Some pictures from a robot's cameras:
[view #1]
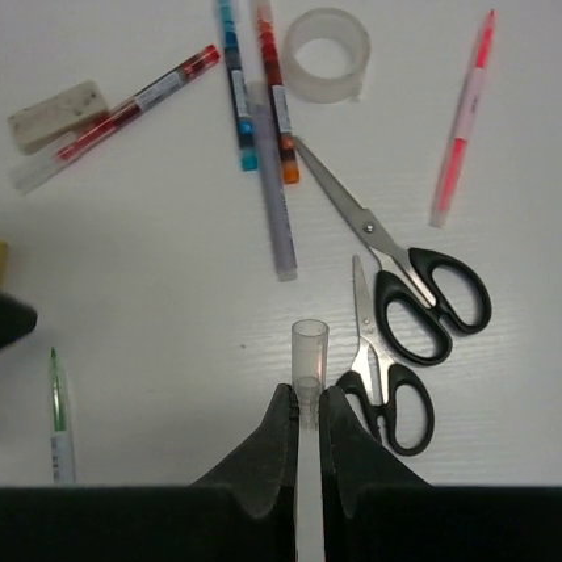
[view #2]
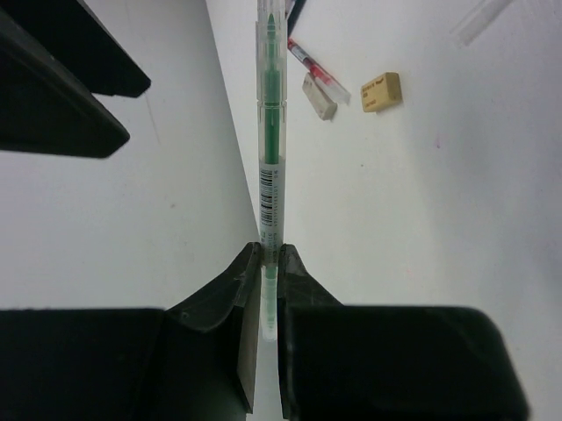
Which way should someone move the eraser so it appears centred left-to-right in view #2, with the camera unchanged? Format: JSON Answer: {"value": "left"}
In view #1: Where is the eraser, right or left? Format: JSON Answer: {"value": "left"}
